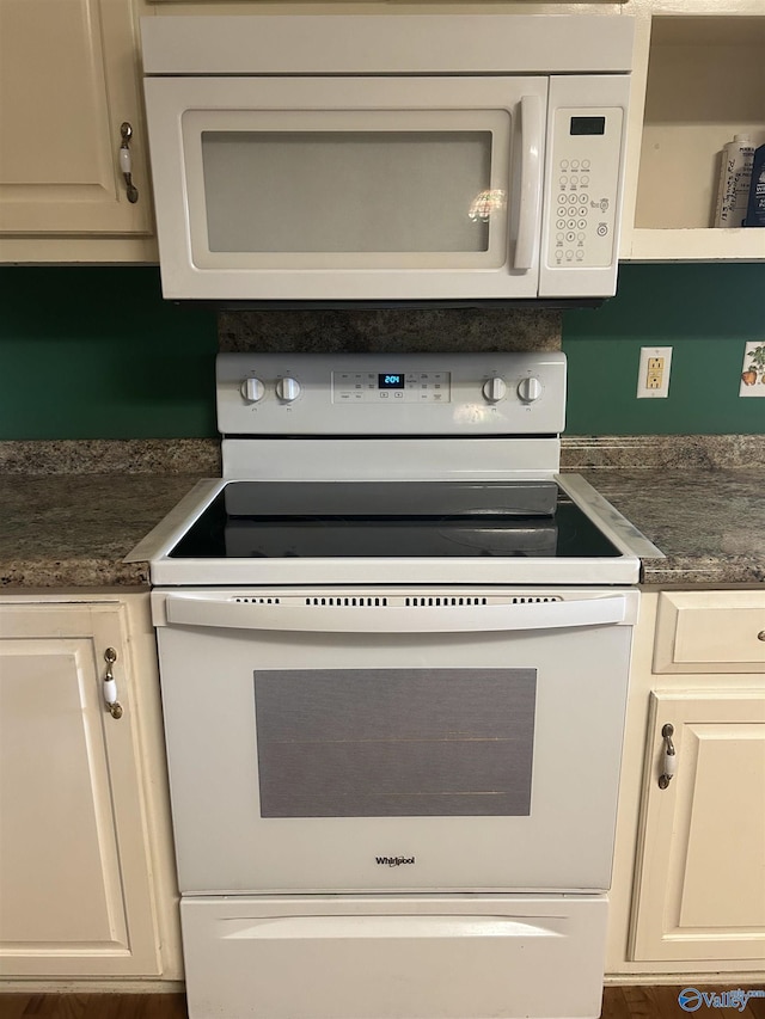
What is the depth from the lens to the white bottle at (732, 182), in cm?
139.6
